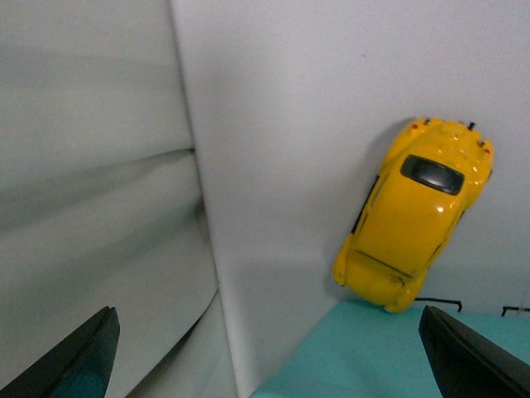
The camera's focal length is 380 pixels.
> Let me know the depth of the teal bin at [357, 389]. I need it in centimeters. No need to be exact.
~15cm.
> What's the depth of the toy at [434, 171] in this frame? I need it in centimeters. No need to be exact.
~17cm.
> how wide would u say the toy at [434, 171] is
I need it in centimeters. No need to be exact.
~4cm.
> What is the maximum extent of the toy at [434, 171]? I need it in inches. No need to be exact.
~4in.
